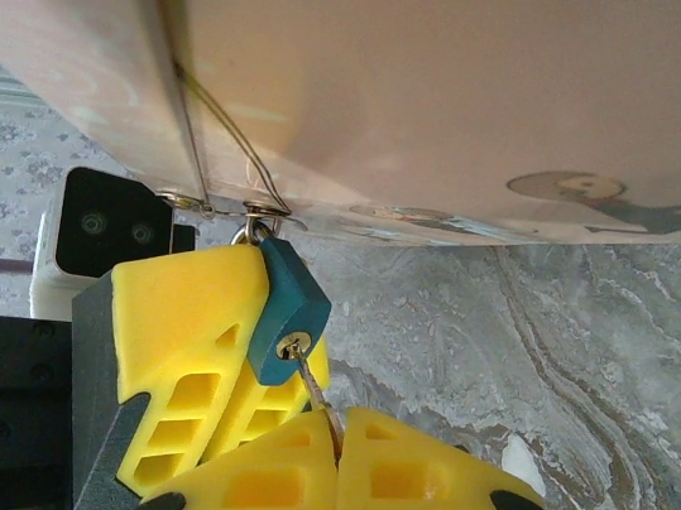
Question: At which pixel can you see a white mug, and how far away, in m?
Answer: white mug not found

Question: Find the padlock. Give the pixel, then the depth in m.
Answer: [286, 304], 0.103m

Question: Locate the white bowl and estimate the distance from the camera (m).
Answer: can't see any white bowl

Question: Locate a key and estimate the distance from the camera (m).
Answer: [311, 384], 0.105m

